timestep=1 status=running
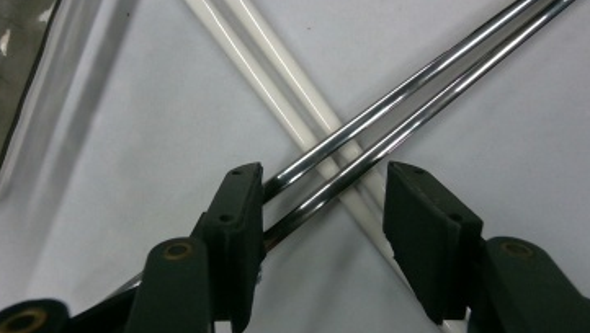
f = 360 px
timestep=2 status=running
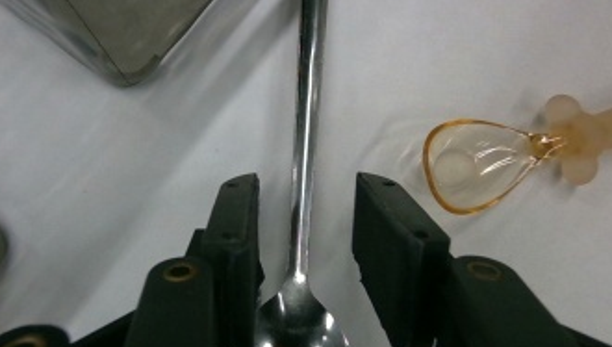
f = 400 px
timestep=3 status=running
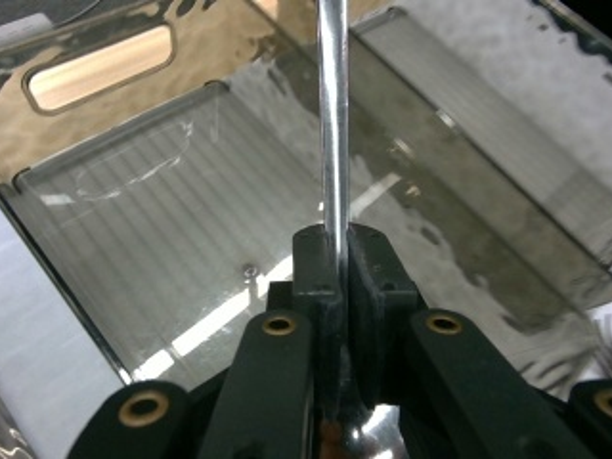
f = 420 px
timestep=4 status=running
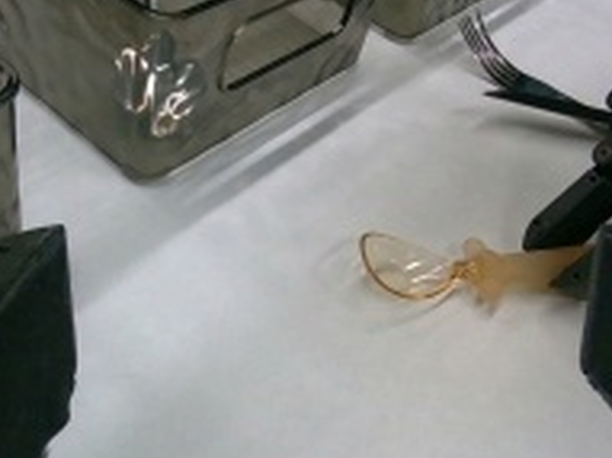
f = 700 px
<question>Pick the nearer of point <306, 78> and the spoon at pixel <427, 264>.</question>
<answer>the spoon at pixel <427, 264></answer>
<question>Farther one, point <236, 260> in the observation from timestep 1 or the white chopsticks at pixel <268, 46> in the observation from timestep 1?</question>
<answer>the white chopsticks at pixel <268, 46> in the observation from timestep 1</answer>
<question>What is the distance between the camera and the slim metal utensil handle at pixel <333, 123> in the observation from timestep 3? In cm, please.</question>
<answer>9.5 centimeters</answer>
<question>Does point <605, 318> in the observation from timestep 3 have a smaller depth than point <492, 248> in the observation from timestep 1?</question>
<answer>nope</answer>
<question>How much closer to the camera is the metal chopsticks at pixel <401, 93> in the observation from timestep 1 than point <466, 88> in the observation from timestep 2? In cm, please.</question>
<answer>2.0 centimeters</answer>
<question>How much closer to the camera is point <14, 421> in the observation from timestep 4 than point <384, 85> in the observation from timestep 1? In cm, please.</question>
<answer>3.7 centimeters</answer>
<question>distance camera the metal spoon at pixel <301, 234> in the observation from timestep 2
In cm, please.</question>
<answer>11.1 centimeters</answer>
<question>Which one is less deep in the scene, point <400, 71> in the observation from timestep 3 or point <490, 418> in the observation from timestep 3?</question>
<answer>point <490, 418> in the observation from timestep 3</answer>
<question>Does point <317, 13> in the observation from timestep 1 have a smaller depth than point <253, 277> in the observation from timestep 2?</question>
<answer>nope</answer>
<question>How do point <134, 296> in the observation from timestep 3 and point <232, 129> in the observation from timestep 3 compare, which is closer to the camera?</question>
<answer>point <134, 296> in the observation from timestep 3</answer>
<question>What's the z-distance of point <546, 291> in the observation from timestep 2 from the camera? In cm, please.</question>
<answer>12.6 centimeters</answer>
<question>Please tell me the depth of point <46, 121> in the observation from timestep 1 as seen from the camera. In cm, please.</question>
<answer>12.9 centimeters</answer>
